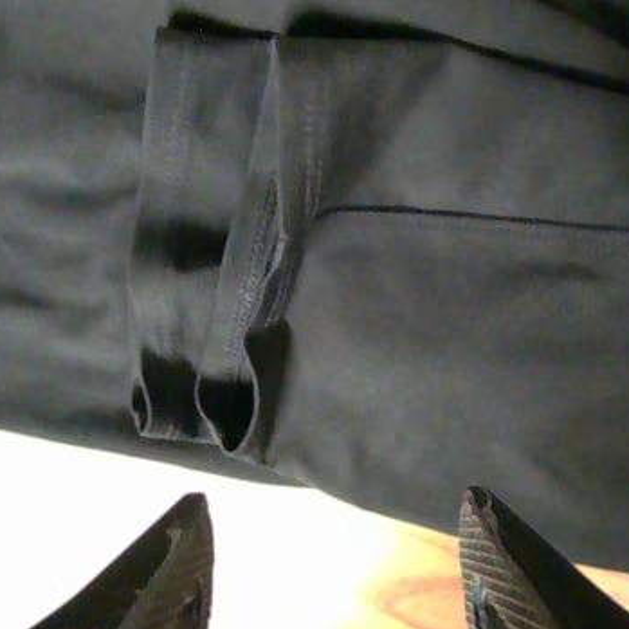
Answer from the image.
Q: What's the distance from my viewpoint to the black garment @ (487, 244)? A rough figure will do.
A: 18 centimetres, roughly.
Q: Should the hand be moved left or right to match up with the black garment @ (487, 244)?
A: My answer: right.
